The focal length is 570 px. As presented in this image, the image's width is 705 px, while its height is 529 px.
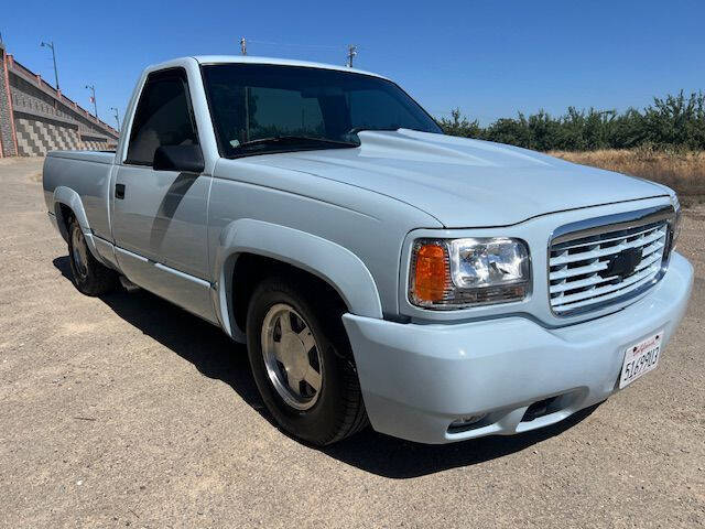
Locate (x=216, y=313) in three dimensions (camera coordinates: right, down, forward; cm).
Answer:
(-74, 27, 312)

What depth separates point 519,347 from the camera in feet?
6.70

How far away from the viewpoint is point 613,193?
2.49 metres

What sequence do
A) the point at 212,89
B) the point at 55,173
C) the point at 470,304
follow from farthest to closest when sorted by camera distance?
the point at 55,173
the point at 212,89
the point at 470,304

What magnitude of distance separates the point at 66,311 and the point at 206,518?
3.36 m

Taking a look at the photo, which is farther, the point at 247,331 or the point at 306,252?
the point at 247,331

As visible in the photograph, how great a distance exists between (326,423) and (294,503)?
1.18ft

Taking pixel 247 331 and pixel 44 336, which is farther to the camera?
pixel 44 336

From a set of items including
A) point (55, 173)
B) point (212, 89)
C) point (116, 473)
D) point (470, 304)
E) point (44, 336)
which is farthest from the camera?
point (55, 173)

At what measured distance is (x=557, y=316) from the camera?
2197 mm

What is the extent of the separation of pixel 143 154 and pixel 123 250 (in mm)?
706

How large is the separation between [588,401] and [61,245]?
759 centimetres

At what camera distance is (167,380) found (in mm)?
3521

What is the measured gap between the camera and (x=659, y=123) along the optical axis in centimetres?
4328

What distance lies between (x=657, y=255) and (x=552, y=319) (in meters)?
1.03

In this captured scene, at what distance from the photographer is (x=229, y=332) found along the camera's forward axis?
3.08 m

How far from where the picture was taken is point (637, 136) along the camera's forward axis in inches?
1827

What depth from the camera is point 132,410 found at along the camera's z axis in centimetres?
315

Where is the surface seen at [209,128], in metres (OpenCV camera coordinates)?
(-0.77, -0.74, 3.12)

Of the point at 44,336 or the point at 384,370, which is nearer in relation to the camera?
the point at 384,370

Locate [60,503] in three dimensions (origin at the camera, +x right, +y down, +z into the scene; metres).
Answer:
(-1.21, 0.98, 2.37)

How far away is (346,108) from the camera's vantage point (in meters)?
3.72

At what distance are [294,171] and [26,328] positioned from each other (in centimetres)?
312
